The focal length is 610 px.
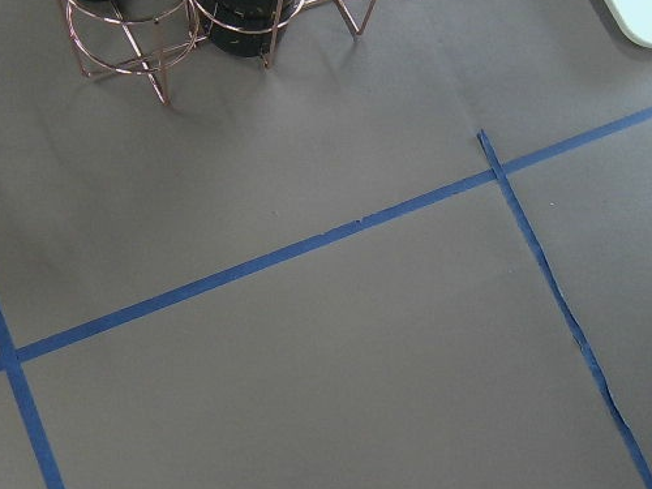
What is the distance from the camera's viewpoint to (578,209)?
0.530m

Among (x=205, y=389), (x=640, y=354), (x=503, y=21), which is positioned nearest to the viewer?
(x=205, y=389)

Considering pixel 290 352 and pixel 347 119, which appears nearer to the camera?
pixel 290 352

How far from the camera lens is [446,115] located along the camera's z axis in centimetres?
52.6

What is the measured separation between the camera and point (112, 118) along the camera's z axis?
0.467 meters

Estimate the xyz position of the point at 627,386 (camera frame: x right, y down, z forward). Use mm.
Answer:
(252, 119, 498)

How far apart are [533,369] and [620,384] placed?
79 mm

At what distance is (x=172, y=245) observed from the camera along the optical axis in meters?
0.452

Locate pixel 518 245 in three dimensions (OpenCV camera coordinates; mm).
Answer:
(163, 1, 509)

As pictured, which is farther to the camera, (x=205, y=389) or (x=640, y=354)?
(x=640, y=354)

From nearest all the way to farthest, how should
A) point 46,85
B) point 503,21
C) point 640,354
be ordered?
1. point 46,85
2. point 640,354
3. point 503,21

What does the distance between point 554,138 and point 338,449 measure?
0.330m

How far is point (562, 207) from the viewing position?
52.7 cm

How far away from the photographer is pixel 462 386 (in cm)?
46.9

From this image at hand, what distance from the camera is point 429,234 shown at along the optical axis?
0.496 m

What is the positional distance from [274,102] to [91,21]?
153 millimetres

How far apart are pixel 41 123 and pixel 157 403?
223 mm

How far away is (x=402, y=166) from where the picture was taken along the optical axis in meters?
0.505

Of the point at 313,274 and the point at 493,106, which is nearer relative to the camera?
the point at 313,274

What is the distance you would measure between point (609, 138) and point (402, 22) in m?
0.218

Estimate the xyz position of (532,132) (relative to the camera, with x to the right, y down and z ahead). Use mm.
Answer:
(185, -100, 540)

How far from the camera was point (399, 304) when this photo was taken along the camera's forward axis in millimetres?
476

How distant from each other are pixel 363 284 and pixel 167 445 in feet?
0.601
